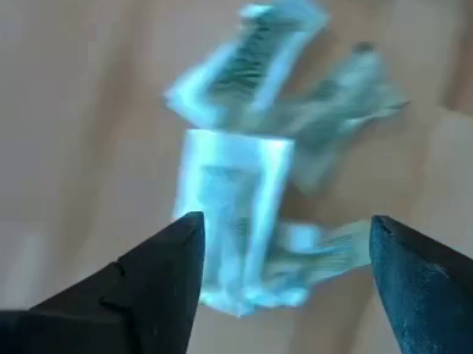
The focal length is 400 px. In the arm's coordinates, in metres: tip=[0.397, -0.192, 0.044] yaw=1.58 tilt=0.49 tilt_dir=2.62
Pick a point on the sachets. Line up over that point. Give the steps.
Sachets: pixel (235, 208)
Going straight down, the gripper lands at: (262, 227)
Error right in the picture ≈ -0.009 m
Error up in the picture ≈ 0.007 m
Picture right, in the arm's axes = (cos(yaw), sin(yaw)) = (cos(1.58), sin(1.58)) = (-0.009, 1.000)
Picture up, in the arm's axes = (-sin(yaw), cos(yaw)) = (-1.000, -0.009)
Move = error right × picture right + error up × picture up = -0.009 × (-0.009, 1.000) + 0.007 × (-1.000, -0.009) = (-0.007, -0.009) m
Goal = tip + move = (0.397, -0.192) + (-0.007, -0.009) = (0.390, -0.201) m
Length of the move = √((-0.007)² + (-0.009)²) = 0.011 m
Lined up before the move (within 0.02 m)? 0.011 < 0.02, so yes
